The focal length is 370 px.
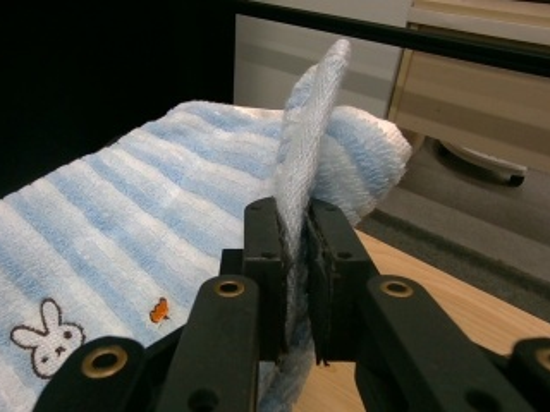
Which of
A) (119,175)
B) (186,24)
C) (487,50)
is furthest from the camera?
(186,24)

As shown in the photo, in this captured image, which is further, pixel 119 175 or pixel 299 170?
pixel 119 175

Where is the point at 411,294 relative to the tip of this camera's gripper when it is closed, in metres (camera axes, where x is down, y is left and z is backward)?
(0.009, -0.021, 0.045)

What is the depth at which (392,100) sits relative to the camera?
4.401ft

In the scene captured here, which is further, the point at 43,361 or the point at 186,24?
the point at 186,24

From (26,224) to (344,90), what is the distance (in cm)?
137.6

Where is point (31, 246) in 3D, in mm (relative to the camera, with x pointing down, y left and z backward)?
(15, 91, -135)

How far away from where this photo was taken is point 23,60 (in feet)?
3.522

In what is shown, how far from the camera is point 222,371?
5.1 centimetres

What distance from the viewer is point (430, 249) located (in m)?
1.339

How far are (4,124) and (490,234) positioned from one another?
170.7 cm

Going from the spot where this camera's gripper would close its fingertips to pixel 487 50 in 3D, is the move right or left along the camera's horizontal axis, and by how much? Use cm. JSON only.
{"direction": "right", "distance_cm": 47.3}

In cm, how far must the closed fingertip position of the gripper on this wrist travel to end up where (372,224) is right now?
137.1

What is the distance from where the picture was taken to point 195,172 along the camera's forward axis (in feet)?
0.559

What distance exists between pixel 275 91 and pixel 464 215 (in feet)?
2.970

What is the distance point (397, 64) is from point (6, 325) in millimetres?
1341

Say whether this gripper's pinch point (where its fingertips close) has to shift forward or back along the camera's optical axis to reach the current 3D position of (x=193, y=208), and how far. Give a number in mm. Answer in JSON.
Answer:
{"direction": "forward", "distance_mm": 45}

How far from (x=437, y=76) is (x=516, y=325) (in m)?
1.033

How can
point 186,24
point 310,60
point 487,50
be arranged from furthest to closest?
point 310,60, point 186,24, point 487,50

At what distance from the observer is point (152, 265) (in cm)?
13.4

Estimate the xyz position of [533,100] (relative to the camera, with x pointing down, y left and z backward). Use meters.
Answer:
(-0.307, -0.749, -1.113)

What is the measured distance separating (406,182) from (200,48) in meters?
1.016

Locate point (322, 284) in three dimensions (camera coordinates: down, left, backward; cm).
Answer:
(1.7, -1.0, -8.2)

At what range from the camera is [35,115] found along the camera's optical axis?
3.876ft

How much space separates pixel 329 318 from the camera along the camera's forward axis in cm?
7.7

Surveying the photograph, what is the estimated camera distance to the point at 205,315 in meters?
0.062

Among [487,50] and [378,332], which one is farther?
[487,50]
